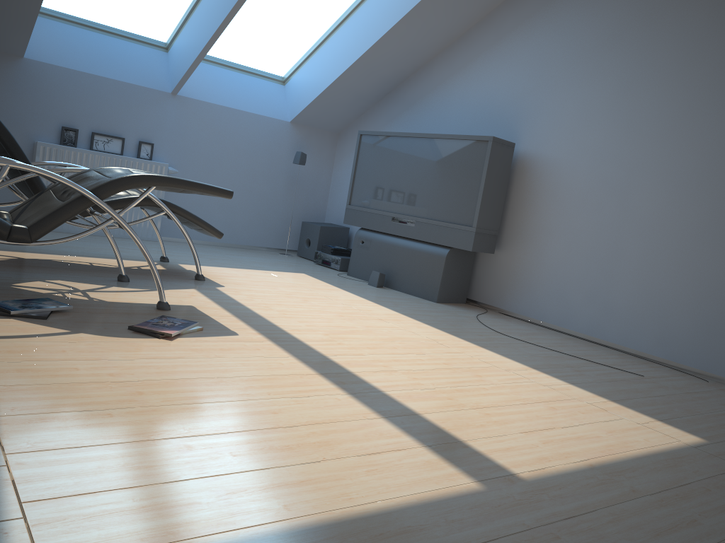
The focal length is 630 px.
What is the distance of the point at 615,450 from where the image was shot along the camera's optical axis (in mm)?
2333

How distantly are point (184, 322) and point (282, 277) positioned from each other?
7.53ft

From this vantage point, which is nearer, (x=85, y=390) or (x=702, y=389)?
(x=85, y=390)

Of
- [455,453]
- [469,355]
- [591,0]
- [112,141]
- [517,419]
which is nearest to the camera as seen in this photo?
[455,453]

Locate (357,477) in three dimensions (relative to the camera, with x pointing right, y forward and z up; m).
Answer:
(-0.01, 1.74, -0.57)

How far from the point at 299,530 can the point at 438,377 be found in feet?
5.27

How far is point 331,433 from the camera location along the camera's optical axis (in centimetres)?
204

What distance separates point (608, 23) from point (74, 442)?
470cm

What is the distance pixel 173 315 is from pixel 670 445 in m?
2.40

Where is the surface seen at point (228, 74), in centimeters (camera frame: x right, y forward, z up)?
(-147, 687, 216)

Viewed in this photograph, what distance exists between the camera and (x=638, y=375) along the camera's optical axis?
3.76 metres

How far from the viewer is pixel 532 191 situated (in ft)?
17.2

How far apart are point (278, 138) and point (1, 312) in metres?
4.74

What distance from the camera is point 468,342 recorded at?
3902mm

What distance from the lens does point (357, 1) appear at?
6.22 m

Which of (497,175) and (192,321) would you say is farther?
(497,175)

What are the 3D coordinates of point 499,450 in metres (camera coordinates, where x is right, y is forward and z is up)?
(0.47, 2.13, -0.61)

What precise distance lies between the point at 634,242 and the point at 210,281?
306cm

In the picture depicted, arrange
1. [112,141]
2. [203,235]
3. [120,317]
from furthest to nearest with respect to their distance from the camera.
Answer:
[203,235], [112,141], [120,317]

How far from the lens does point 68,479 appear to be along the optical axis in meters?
1.47

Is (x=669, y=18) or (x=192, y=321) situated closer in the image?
(x=192, y=321)

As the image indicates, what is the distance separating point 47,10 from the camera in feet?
19.1

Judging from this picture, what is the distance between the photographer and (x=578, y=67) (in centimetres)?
496
